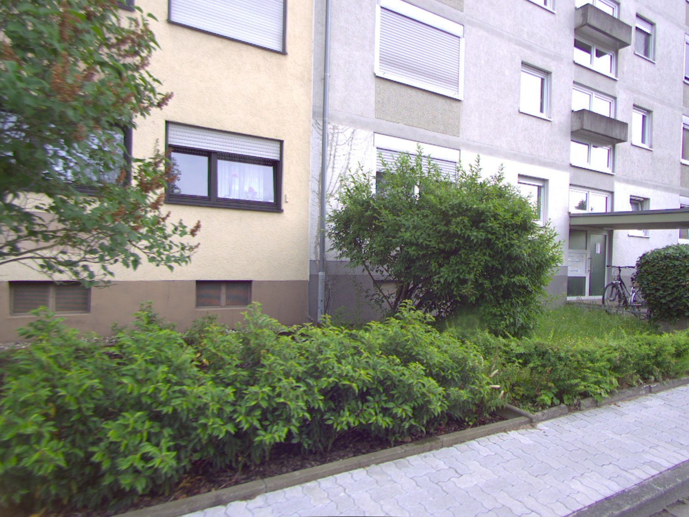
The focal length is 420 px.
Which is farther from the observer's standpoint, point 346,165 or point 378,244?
point 346,165

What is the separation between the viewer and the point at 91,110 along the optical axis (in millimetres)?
2087

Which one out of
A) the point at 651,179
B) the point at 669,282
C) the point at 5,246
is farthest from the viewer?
the point at 651,179

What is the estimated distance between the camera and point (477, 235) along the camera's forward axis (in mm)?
5056

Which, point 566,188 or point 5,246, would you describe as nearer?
point 5,246

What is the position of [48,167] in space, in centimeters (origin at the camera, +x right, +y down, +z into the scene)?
(-169, -50, 246)

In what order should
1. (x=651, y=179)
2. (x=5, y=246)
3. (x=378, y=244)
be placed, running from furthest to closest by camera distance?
(x=651, y=179), (x=378, y=244), (x=5, y=246)

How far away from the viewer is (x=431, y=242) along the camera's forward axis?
5333mm

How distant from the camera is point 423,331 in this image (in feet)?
21.7

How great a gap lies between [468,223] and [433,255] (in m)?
0.61

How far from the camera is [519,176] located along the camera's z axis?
11.0 metres

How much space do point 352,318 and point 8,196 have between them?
5.85 metres

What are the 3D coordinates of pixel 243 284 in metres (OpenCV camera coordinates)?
(-1.76, 0.44, 7.48)

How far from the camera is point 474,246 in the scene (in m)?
5.18

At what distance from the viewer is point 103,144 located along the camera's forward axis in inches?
104

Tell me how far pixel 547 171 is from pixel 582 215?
4.81 ft

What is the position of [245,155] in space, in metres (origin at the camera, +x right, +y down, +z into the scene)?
(-1.79, -1.79, 7.72)

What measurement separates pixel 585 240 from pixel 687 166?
678cm

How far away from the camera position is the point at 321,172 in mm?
7924

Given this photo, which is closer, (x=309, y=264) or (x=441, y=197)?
(x=441, y=197)

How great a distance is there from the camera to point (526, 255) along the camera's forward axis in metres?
5.25

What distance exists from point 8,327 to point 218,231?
10.1ft

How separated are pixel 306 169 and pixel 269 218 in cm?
114
